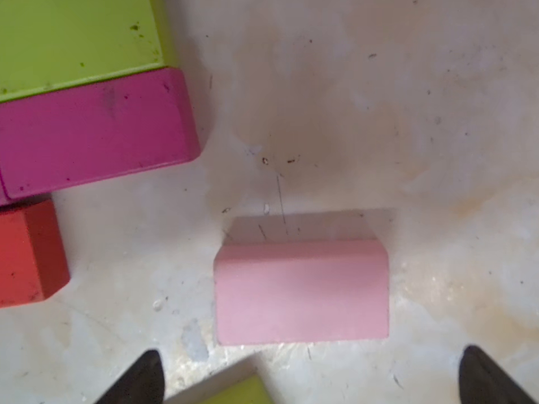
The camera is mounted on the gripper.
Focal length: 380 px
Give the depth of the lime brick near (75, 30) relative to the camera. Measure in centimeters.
Roughly 11.7 cm from the viewpoint.
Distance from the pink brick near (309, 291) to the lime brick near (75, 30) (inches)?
I'd say 4.3 in.
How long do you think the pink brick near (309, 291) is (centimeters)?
6.0 cm.
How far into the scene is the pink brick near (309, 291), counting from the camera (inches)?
5.2 in from the camera.
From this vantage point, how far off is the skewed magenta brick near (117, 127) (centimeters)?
Looks like 12.1 cm.
